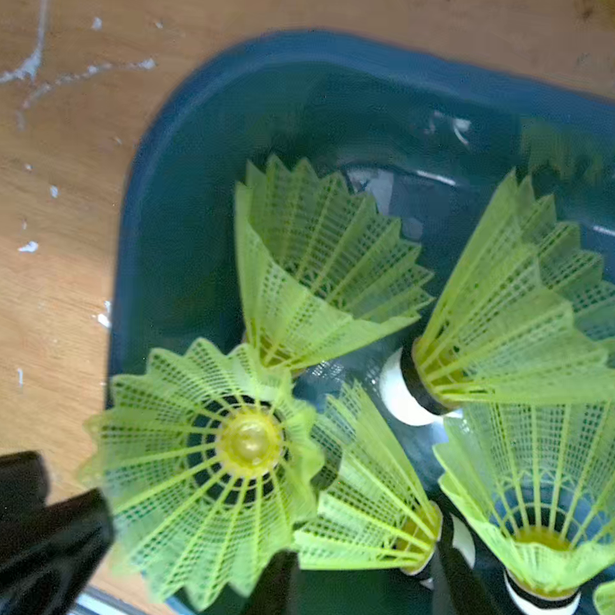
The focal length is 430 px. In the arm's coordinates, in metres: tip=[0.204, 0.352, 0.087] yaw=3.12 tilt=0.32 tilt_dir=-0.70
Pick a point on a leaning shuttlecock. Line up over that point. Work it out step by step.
Leaning shuttlecock: pixel (364, 481)
Where the gripper would land: (392, 447)
Gap right in the image ≈ -0.008 m
Gap up in the image ≈ -0.009 m
Image right, in the arm's axes = (cos(yaw), sin(yaw)) = (cos(3.12), sin(3.12)) = (-1.000, 0.022)
Image up, in the arm's axes = (-sin(yaw), cos(yaw)) = (-0.022, -1.000)
Move = gap right · image right + gap up · image up = -0.008 · (-1.000, 0.022) + (-0.009) · (-0.022, -1.000) = (0.008, 0.009) m
New position = tip + move = (0.204, 0.352) + (0.008, 0.009) = (0.212, 0.361) m
Length of the move = √(0.008² + 0.009²) = 0.012 m
Lined up before moving (within 0.02 m)? 0.012 < 0.02, so yes
